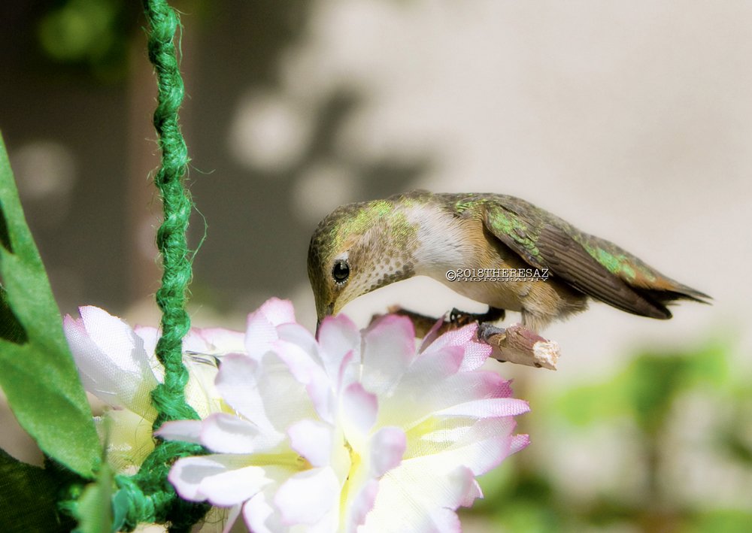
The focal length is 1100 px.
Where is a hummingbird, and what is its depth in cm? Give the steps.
Pixel: (482, 253)
Edges: (310, 238), (708, 295)
Span in the image = sqrt((708 - 310)^2 + (295 - 238)^2) = 402 px
True span: about 7.5 cm
Distance from the camera = focal length * true span / span in the image = 1100 * 7.5 / 402 = 20.5 cm
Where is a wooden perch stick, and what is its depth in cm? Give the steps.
Pixel: (498, 339)
Edges: (374, 316), (557, 355)
Span in the image = sqrt((557 - 374)^2 + (355 - 316)^2) = 187 px
True span: about 2.8 cm
Distance from the camera = focal length * true span / span in the image = 1100 * 2.8 / 187 = 16.5 cm
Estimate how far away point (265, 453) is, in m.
0.124
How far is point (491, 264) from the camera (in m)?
0.208
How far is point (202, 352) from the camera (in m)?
0.139
